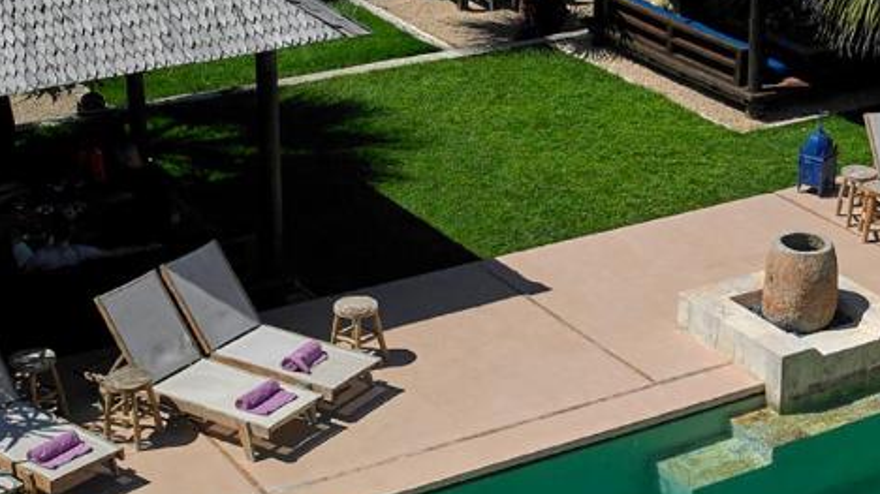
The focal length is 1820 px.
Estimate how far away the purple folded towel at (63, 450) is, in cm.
1048.4
